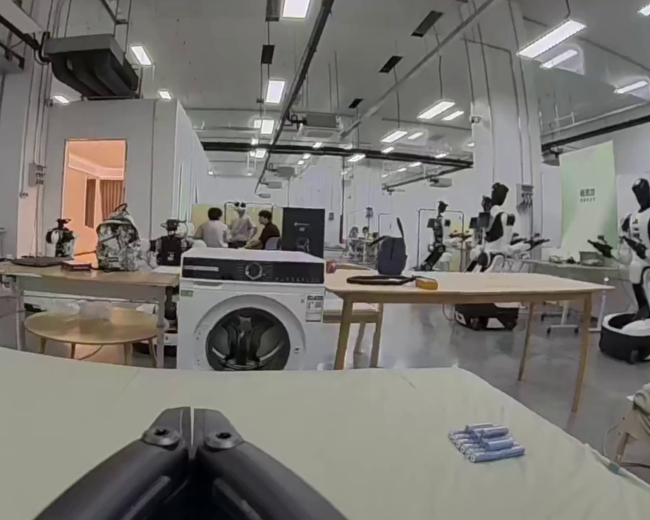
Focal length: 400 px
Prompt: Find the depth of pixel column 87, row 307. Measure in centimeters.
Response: 186.5

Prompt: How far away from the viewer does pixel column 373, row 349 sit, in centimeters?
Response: 292.3

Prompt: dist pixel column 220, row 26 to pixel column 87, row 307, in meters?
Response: 7.336

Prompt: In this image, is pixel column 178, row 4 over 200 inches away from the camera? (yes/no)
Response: yes

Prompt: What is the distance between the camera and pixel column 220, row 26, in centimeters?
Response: 713.1

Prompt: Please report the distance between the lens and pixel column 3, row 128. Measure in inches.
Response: 183.3

